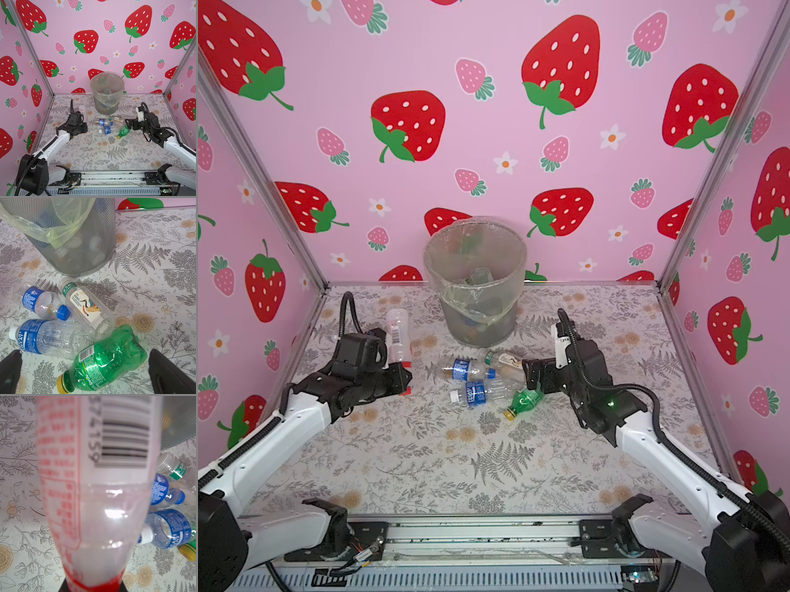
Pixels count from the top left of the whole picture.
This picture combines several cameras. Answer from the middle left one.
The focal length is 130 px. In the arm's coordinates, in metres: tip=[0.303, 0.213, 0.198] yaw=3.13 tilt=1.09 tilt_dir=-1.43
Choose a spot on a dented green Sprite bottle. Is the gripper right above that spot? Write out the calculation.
Dented green Sprite bottle: at (104, 363)
Spot straight below the gripper: (107, 368)
Error right in the image ≈ -0.003 m
Error up in the image ≈ 0.006 m
Image right, in the arm's axes = (cos(yaw), sin(yaw)) = (cos(3.13), sin(3.13)) = (-1.000, 0.012)
Image up, in the arm's axes = (-sin(yaw), cos(yaw)) = (-0.012, -1.000)
Move = error right * image right + error up * image up = -0.003 * (-1.000, 0.012) + 0.006 * (-0.012, -1.000) = (0.003, -0.006) m
Goal = tip + move = (0.303, 0.213) + (0.003, -0.006) = (0.306, 0.207) m
Distance to move = sqrt(0.003^2 + (-0.006)^2) = 0.007 m
Lined up (within 0.02 m)? 0.007 < 0.02, so yes
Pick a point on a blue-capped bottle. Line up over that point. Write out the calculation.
Blue-capped bottle: at (39, 301)
Spot straight below the gripper: (107, 368)
Error right in the image ≈ -0.139 m
Error up in the image ≈ 0.123 m
Image right, in the arm's axes = (cos(yaw), sin(yaw)) = (cos(3.13), sin(3.13)) = (-1.000, 0.012)
Image up, in the arm's axes = (-sin(yaw), cos(yaw)) = (-0.012, -1.000)
Move = error right * image right + error up * image up = -0.139 * (-1.000, 0.012) + 0.123 * (-0.012, -1.000) = (0.138, -0.125) m
Goal = tip + move = (0.303, 0.213) + (0.138, -0.125) = (0.441, 0.088) m
Distance to move = sqrt(0.138^2 + (-0.125)^2) = 0.186 m
Lined up to begin with (within 0.02 m)? 0.186 >= 0.02, so no
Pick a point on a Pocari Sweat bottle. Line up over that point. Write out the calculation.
Pocari Sweat bottle: at (46, 337)
Spot straight below the gripper: (107, 368)
Error right in the image ≈ -0.109 m
Error up in the image ≈ 0.049 m
Image right, in the arm's axes = (cos(yaw), sin(yaw)) = (cos(3.13), sin(3.13)) = (-1.000, 0.012)
Image up, in the arm's axes = (-sin(yaw), cos(yaw)) = (-0.012, -1.000)
Move = error right * image right + error up * image up = -0.109 * (-1.000, 0.012) + 0.049 * (-0.012, -1.000) = (0.108, -0.050) m
Goal = tip + move = (0.303, 0.213) + (0.108, -0.050) = (0.411, 0.163) m
Distance to move = sqrt(0.108^2 + (-0.050)^2) = 0.119 m
Lined up to begin with (within 0.02 m)? 0.119 >= 0.02, so no
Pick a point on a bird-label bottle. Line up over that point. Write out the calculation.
Bird-label bottle: at (86, 306)
Spot straight below the gripper: (107, 368)
Error right in the image ≈ -0.028 m
Error up in the image ≈ 0.094 m
Image right, in the arm's axes = (cos(yaw), sin(yaw)) = (cos(3.13), sin(3.13)) = (-1.000, 0.012)
Image up, in the arm's axes = (-sin(yaw), cos(yaw)) = (-0.012, -1.000)
Move = error right * image right + error up * image up = -0.028 * (-1.000, 0.012) + 0.094 * (-0.012, -1.000) = (0.027, -0.094) m
Goal = tip + move = (0.303, 0.213) + (0.027, -0.094) = (0.330, 0.119) m
Distance to move = sqrt(0.027^2 + (-0.094)^2) = 0.098 m
Lined up to begin with (within 0.02 m)? 0.098 >= 0.02, so no
